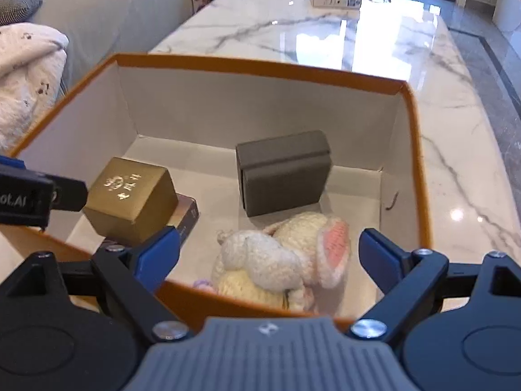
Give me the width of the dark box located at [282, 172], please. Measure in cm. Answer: 7.5 centimeters
